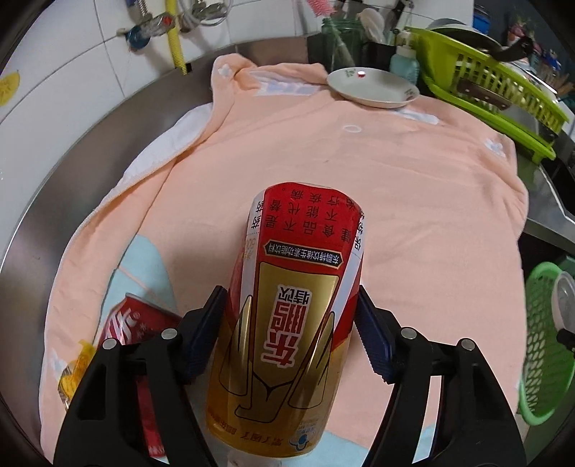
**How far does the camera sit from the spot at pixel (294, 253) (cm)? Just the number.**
9.4

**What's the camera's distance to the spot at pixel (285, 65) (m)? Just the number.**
0.363

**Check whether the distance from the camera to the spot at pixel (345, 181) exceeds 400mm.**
no

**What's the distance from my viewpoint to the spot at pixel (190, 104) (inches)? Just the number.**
12.3

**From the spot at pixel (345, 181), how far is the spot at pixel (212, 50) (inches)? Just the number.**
16.2

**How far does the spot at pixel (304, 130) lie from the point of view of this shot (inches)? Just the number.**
11.1

